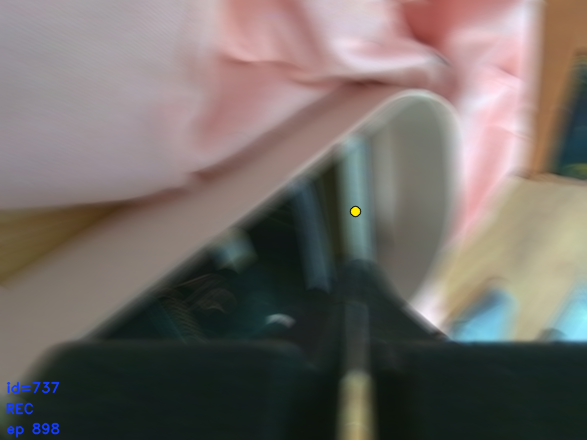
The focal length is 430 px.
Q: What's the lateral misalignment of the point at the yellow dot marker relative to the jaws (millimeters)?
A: Left 1 mm
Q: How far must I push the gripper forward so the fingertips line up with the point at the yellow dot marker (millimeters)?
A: Roughly 26 mm
